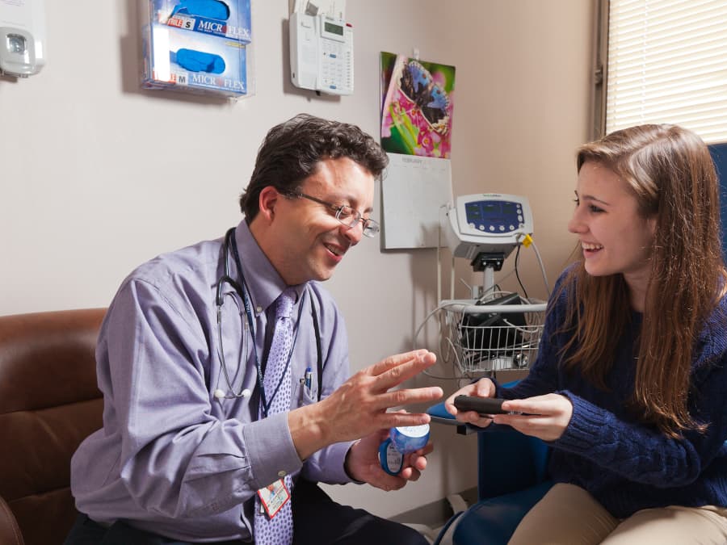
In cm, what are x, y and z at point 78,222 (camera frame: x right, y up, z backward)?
(-73, 13, -158)

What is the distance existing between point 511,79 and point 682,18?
0.73 meters

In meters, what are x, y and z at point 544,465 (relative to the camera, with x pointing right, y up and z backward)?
(0.46, -0.49, -1.50)

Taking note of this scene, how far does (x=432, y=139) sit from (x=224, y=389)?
143cm

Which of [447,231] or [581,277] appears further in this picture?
[447,231]

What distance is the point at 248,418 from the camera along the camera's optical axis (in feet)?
3.88

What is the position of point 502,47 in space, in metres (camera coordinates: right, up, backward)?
(0.58, 0.93, -2.45)

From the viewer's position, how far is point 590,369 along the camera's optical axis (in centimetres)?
128

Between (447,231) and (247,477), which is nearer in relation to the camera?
(247,477)

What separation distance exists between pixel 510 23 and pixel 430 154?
28.4 inches

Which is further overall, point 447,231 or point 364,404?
point 447,231

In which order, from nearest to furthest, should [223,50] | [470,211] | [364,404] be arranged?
1. [364,404]
2. [223,50]
3. [470,211]

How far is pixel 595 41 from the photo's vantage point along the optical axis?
271 centimetres

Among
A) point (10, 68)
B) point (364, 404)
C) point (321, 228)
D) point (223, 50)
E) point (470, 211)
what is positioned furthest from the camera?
point (470, 211)

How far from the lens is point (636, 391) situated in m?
1.15

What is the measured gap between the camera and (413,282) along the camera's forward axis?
89.9 inches

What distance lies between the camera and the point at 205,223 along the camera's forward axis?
1786 mm

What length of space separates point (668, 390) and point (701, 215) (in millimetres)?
362

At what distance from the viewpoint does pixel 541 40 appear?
2.56m

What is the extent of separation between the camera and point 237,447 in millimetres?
977

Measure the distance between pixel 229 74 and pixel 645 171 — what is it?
1140mm

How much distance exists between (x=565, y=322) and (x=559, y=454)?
1.02 ft

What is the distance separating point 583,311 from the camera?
1345mm
